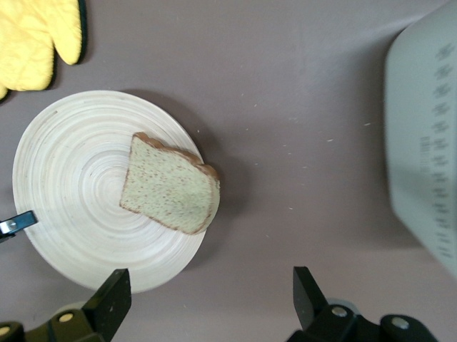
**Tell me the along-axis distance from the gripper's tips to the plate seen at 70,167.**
roughly 282 mm

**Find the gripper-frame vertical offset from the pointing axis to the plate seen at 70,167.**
up 36 mm

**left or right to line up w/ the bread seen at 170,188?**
left

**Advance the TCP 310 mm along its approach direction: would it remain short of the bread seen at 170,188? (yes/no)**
no

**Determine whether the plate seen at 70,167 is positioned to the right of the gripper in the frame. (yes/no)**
no

